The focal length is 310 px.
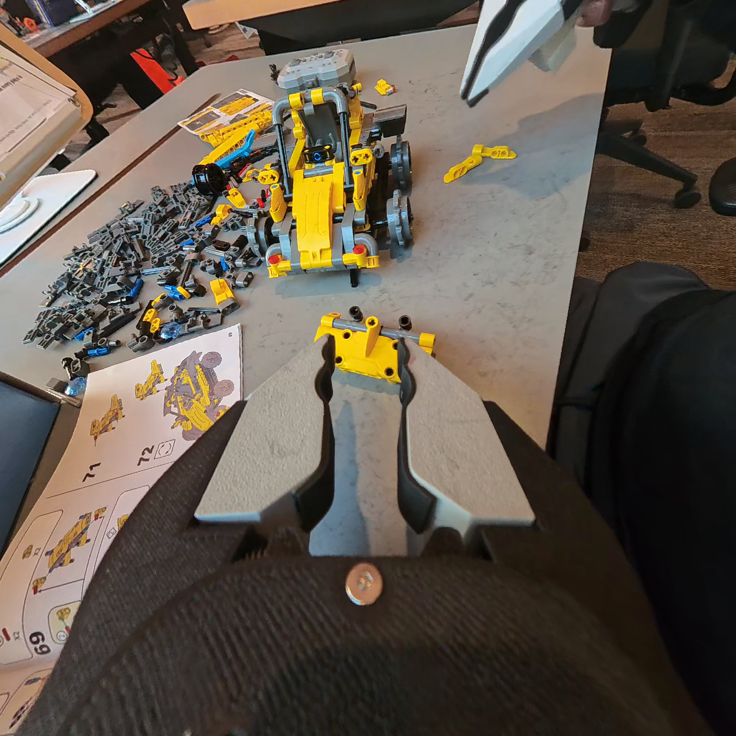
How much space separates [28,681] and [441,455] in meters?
0.22

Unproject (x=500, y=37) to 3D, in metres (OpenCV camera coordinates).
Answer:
(0.089, -0.221, 0.206)

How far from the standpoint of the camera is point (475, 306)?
20.6cm

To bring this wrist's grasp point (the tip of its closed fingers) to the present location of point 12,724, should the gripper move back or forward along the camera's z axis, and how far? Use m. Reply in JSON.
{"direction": "back", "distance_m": 0.025}

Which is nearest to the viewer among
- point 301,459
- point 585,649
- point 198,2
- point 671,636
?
point 585,649

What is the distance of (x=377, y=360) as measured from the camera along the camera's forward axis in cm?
17.9

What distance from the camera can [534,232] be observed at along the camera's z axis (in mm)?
229

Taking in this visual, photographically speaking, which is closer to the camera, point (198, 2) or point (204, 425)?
point (204, 425)

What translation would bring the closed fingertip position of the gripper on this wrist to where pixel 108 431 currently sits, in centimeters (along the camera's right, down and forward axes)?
(-17.9, 5.9, 6.0)

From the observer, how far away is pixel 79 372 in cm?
24.4

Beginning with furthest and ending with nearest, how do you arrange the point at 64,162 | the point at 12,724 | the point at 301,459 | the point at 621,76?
1. the point at 64,162
2. the point at 621,76
3. the point at 12,724
4. the point at 301,459

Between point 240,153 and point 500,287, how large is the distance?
36.9 cm

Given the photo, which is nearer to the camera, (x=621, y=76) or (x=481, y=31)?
(x=481, y=31)

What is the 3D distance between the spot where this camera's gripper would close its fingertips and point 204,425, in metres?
0.13

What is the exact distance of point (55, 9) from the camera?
4.190 ft

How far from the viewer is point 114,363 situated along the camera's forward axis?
0.818 ft

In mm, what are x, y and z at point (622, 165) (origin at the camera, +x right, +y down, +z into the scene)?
(1016, -806, 1232)

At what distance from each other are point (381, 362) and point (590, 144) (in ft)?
0.92

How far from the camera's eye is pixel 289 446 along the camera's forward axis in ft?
0.26

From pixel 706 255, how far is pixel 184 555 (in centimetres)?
146.3

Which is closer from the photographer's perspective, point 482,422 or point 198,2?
point 482,422

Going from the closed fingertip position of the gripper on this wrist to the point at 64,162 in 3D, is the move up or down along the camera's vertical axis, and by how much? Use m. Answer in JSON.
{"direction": "up", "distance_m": 0.982}

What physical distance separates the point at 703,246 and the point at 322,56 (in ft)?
4.12

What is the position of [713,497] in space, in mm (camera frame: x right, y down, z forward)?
(159, 60, 142)

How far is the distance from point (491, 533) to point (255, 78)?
2.528ft

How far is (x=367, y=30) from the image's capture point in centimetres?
55.1

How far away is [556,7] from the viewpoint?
0.611 feet
